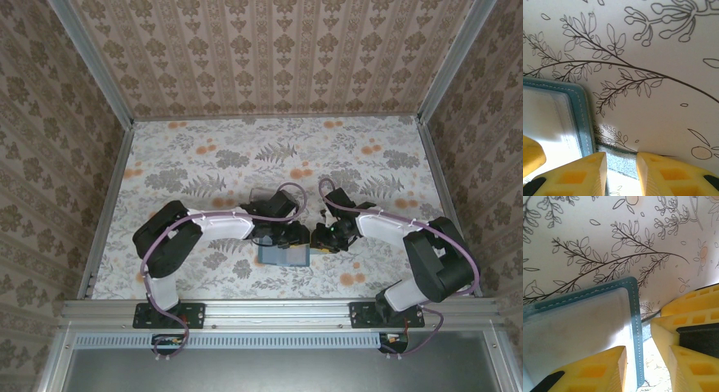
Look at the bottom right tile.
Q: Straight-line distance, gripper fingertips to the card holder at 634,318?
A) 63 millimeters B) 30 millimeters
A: B
